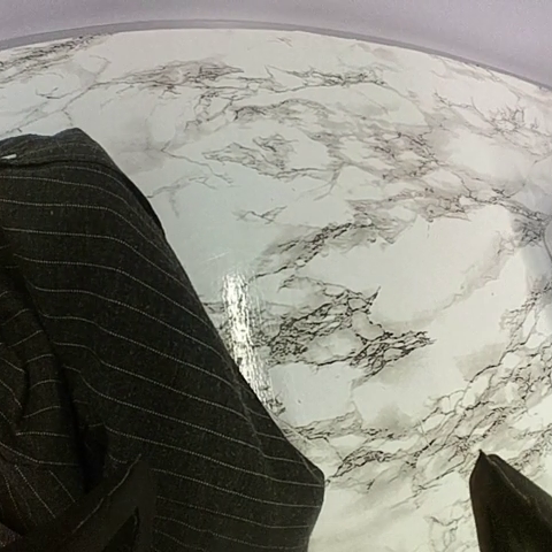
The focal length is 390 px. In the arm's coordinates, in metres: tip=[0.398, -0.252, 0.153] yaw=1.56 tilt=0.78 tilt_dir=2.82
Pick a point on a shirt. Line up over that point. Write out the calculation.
Shirt: pixel (50, 345)
Spot straight below the gripper: (265, 451)
Gap right in the image ≈ -0.097 m
Gap up in the image ≈ 0.042 m
Image right, in the arm's axes = (cos(yaw), sin(yaw)) = (cos(1.56), sin(1.56)) = (0.011, 1.000)
Image up, in the arm's axes = (-sin(yaw), cos(yaw)) = (-1.000, 0.011)
Move = gap right * image right + gap up * image up = -0.097 * (0.011, 1.000) + 0.042 * (-1.000, 0.011) = (-0.043, -0.097) m
New position = tip + move = (0.398, -0.252) + (-0.043, -0.097) = (0.355, -0.349) m
Length of the move = sqrt((-0.043)^2 + (-0.097)^2) = 0.106 m
Lined up before the move (within 0.02 m)? 0.106 >= 0.02, so no
